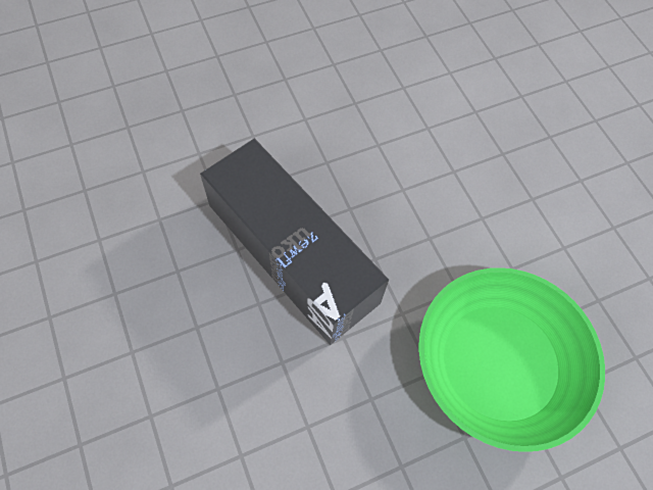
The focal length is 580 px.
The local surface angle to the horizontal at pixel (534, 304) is 48 degrees.
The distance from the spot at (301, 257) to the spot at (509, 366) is 3.9 inches.
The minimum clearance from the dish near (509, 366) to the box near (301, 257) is 0.7 inches.
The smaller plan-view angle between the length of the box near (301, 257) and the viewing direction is 45 degrees.
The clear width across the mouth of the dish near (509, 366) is 2.8 inches.
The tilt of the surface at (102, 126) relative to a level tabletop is 0 degrees.
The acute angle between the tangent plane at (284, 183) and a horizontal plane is 0 degrees.
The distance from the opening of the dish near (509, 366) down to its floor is 0.5 inches.
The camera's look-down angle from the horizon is 65 degrees.
